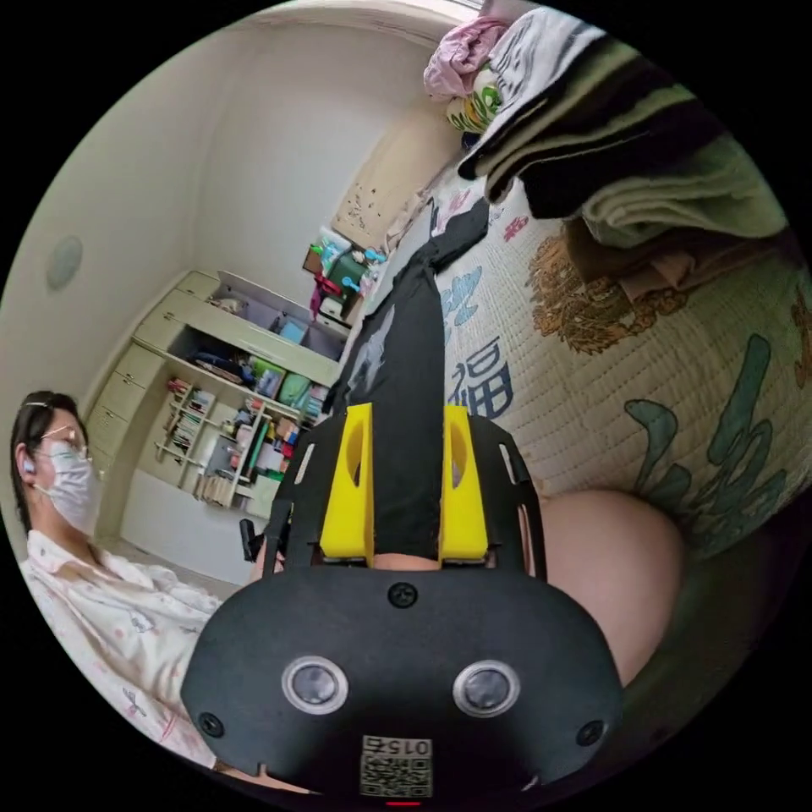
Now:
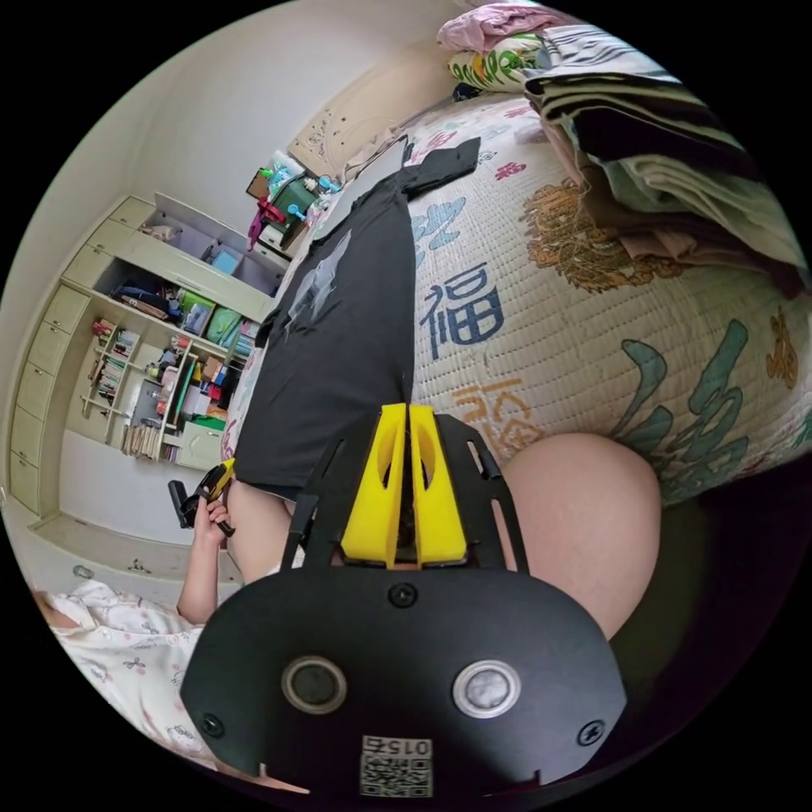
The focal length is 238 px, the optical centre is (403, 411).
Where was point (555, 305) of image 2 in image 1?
[557, 375]
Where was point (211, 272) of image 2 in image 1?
[279, 341]
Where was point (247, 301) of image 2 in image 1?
[315, 367]
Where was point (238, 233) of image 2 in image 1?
[300, 305]
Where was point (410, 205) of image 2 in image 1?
[438, 280]
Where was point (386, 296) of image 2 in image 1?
[422, 375]
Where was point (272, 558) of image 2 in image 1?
hidden
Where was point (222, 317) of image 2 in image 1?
[293, 382]
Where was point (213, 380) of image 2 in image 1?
[286, 439]
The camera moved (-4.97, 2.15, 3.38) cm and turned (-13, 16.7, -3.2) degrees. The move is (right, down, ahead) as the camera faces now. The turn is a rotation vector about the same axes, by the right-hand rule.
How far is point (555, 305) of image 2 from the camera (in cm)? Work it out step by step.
Match in image 1: (557, 375)
Lens distortion: too large to triangulate
Depth by eye ≈ 17.2 cm
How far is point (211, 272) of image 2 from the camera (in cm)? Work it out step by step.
Match in image 1: (279, 341)
Lens distortion: too large to triangulate
Depth by eye ≈ 227.3 cm
